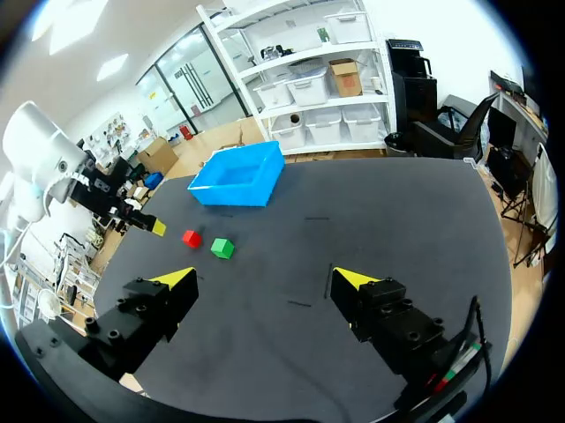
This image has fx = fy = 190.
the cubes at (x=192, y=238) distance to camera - 40 centimetres
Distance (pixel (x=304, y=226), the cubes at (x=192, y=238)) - 26 centimetres
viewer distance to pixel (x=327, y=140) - 146 centimetres
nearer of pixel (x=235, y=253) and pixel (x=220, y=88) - pixel (x=235, y=253)
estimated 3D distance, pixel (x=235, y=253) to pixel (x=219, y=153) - 33 centimetres
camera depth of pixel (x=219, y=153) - 55 centimetres
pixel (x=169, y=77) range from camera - 292 centimetres
